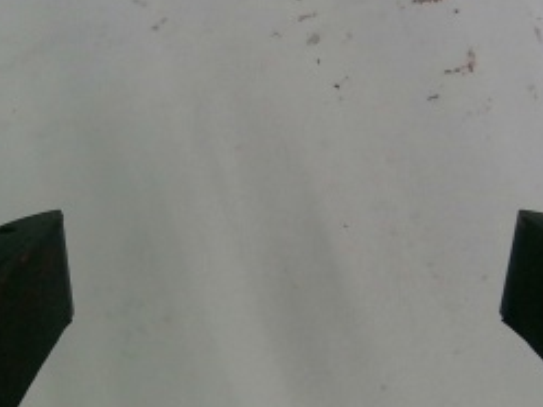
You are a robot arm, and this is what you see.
Query: How distant is the surface at (16, 381) from the surface at (484, 119) (cm)? Just the number.
Result: 20.0
Query: Compare the surface at (266, 239) with the surface at (16, 381): which one is closer to the camera?
Result: surface at (16, 381)
Query: Is the surface at (95, 77) at less than 40 centimeters from the camera?
Result: yes
Query: Range to the surface at (484, 119) (cm)? Just the number.
Result: 21.0
Query: What's the z-distance of the surface at (465, 235) from the camera (cm)? Just the number.
Result: 21.1
Query: Calculate the distance from the surface at (95, 77) to the surface at (84, 112). In cm, please. Just the number.
Result: 1.6
Query: quick q: the surface at (160, 357) under 50 centimeters from the cam?
Result: yes
Query: the camera and the surface at (84, 112) less than 30 centimeters apart?
Result: yes
